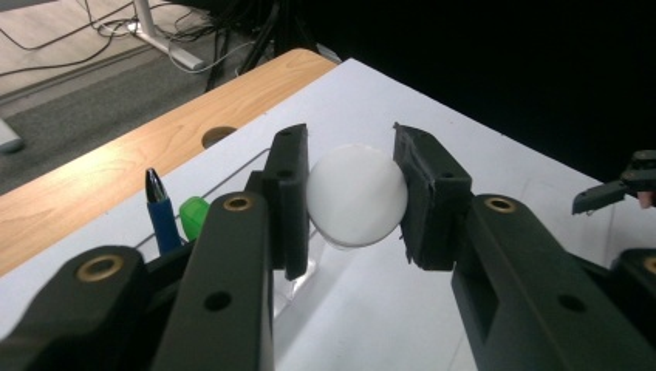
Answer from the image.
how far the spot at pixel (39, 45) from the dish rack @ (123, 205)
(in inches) I can't find the dish rack in this picture.
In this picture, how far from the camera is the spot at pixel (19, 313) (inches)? Depth: 9.2 inches.
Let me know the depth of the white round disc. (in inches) It's about 3.9 inches away.
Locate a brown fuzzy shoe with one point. No brown fuzzy shoe in view, so I can't say.
